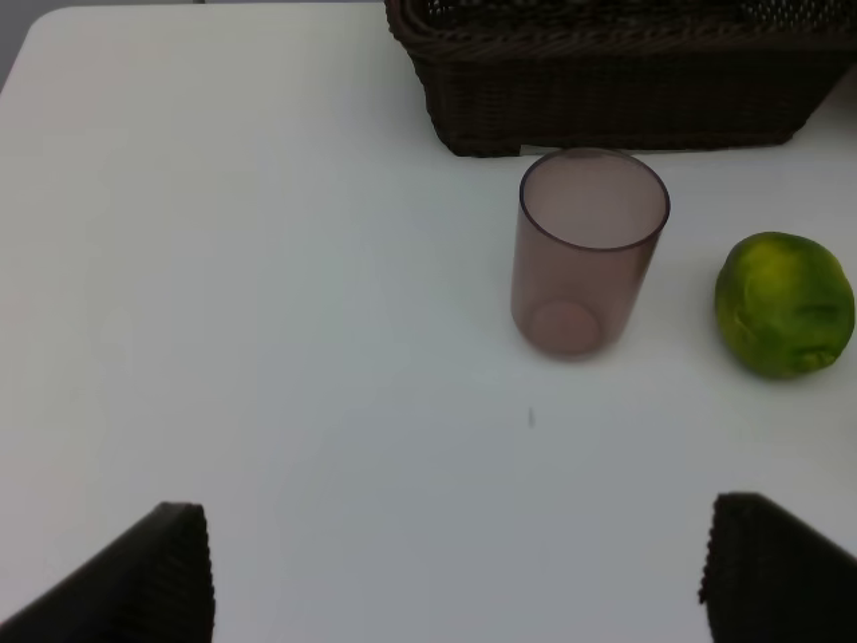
Give the true size of the mauve cup near (x=589, y=256) along its longest axis. I need it in cm. -> 10.7
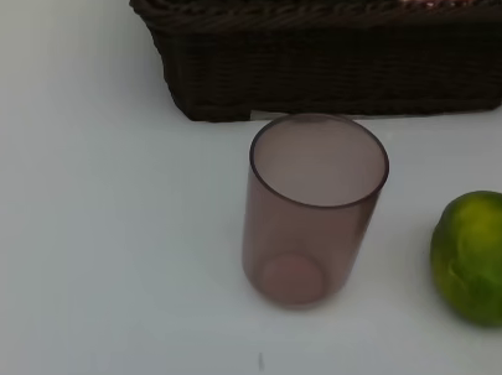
Give the true size of the cup near (x=310, y=208) along its longest axis. I need it in cm. -> 10.8
